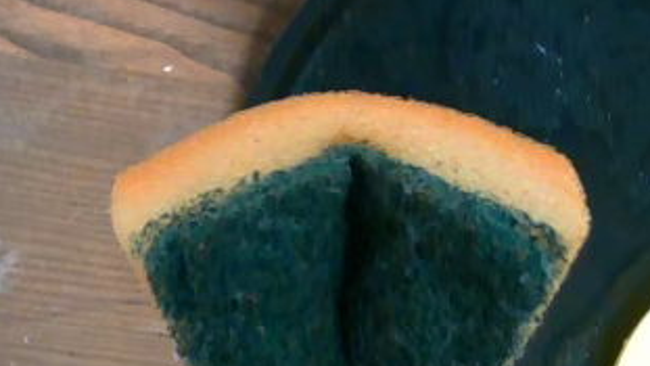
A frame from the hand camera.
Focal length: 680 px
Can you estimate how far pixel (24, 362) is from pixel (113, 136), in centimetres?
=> 9.8 centimetres
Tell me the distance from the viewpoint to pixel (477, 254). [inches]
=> 2.6 inches
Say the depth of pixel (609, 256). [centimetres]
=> 32.5 centimetres
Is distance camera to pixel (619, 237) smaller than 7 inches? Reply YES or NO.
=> NO
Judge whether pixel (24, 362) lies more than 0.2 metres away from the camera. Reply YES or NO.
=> YES
